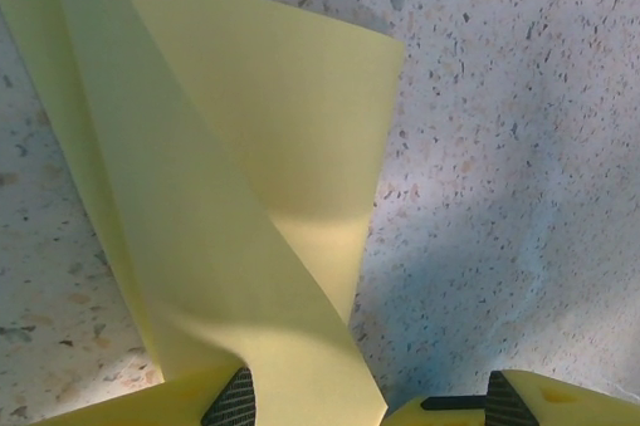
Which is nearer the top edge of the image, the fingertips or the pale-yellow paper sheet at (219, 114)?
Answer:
the pale-yellow paper sheet at (219, 114)
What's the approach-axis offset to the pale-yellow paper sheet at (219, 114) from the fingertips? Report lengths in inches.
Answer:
1.0in
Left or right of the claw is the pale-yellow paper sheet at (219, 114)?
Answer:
left
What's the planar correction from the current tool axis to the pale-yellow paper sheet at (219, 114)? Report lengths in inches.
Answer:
1.2in to the left and 1.8in up
